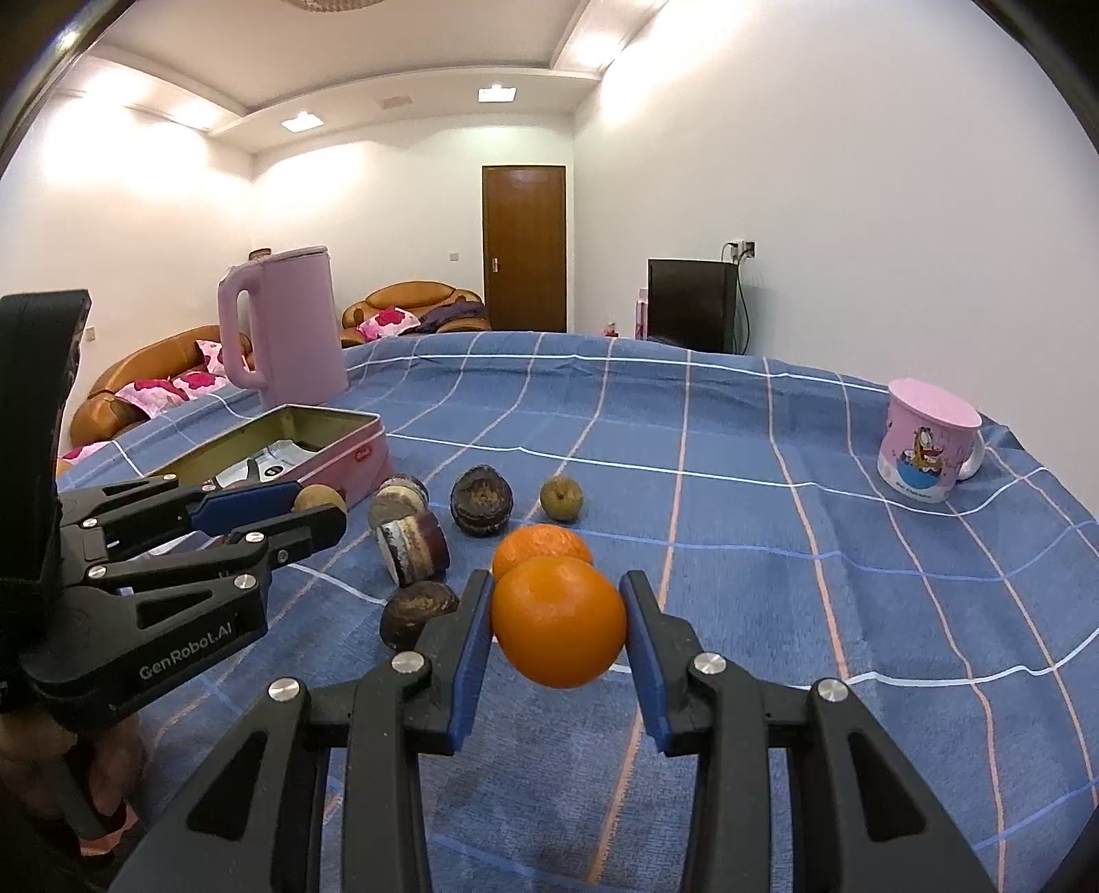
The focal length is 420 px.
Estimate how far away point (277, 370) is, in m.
0.455
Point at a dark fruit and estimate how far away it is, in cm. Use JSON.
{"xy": [482, 500], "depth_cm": 24.6}
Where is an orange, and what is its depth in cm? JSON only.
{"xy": [558, 615], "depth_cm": 9.7}
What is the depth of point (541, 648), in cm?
9.5
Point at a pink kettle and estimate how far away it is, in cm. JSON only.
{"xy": [292, 305], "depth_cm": 43.6}
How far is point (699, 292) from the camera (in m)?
1.623
